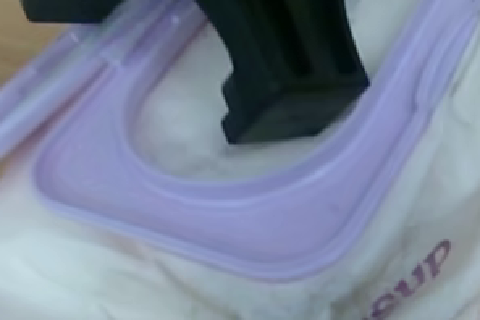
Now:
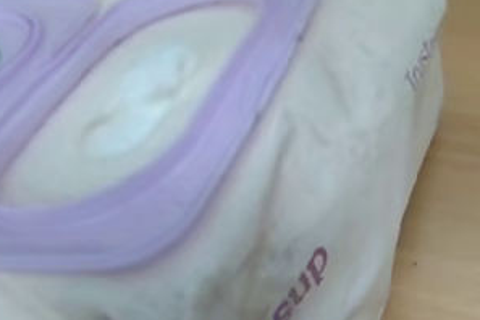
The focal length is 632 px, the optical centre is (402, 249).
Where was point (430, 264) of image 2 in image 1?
out of view
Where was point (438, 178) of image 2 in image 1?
out of view
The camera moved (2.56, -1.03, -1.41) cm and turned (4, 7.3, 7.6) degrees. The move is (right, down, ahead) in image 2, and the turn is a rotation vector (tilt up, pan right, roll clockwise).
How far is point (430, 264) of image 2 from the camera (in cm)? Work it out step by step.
Match in image 1: out of view, so can't triangulate
Depth by eye: about 21.5 cm
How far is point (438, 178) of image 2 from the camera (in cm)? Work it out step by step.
Match in image 1: out of view, so can't triangulate
Depth by eye: about 23.2 cm
